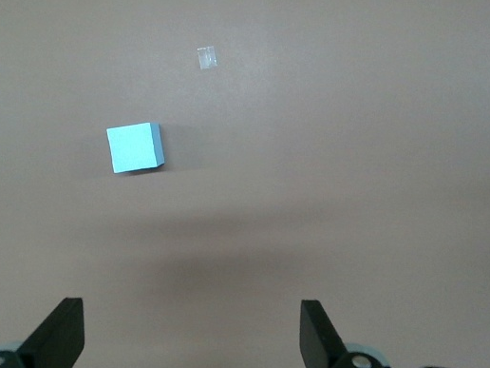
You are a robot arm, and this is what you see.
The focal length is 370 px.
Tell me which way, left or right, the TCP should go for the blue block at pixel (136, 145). Left
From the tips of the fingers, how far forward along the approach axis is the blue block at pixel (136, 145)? 339 mm
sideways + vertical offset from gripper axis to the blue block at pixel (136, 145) Left 99 mm, then up 62 mm
